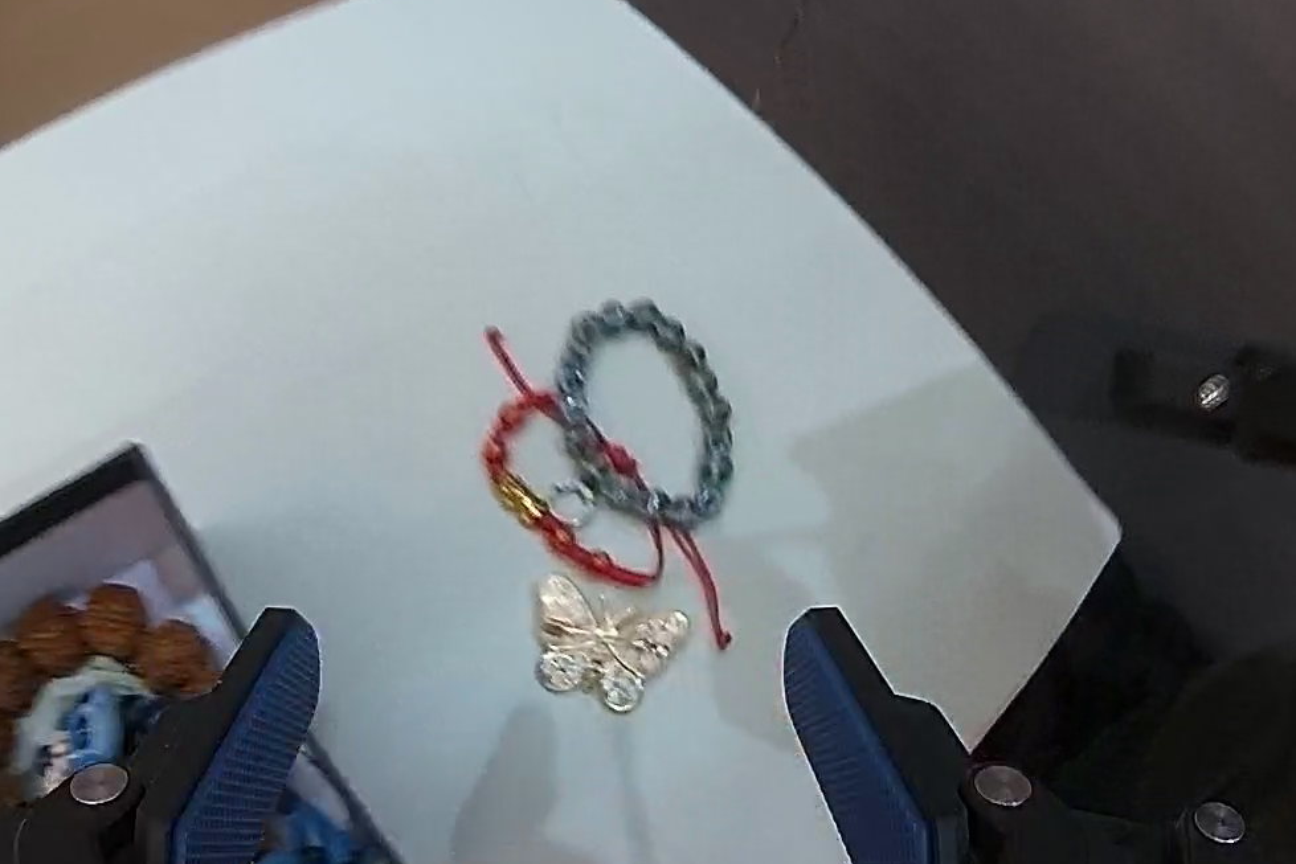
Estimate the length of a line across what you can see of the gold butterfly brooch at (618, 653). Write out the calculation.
Real size ≈ 3.7 cm
Edge pixels: (535, 627), (665, 669)
Size in pixels = √((665 − 535)² + (669 − 627)²) = 137 px
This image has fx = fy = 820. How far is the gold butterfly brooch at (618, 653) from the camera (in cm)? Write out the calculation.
Depth = focal length × real size ÷ size in pixels = 820 × 3.7 ÷ 137 = 22.1 cm
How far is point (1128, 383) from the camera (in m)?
0.115
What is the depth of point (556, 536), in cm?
22.2
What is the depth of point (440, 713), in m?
0.197
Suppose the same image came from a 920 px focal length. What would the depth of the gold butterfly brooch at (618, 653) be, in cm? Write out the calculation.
Depth = focal length × real size ÷ size in pixels = 920 × 3.7 ÷ 137 = 24.8 cm
